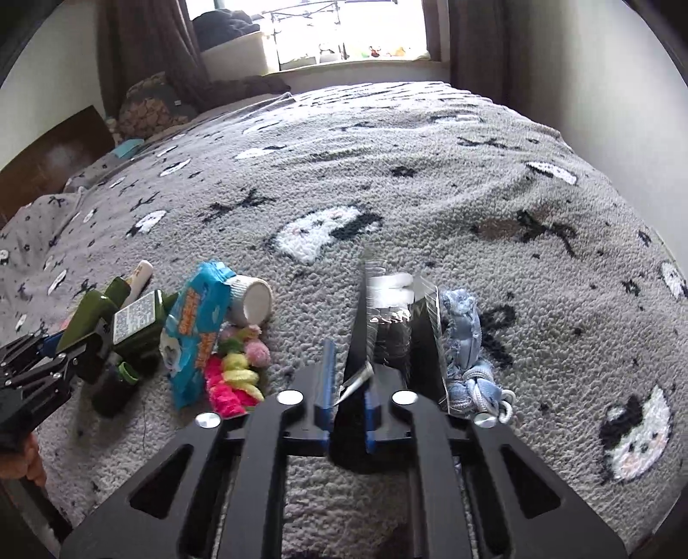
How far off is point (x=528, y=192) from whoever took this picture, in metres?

0.233

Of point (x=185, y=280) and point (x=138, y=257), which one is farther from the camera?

point (x=138, y=257)

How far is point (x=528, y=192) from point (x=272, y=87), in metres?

1.476

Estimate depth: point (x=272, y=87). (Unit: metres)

1.146

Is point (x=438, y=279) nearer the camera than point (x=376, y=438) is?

No.

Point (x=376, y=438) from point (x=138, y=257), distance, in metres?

0.352

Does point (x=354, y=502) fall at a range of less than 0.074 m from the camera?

No.

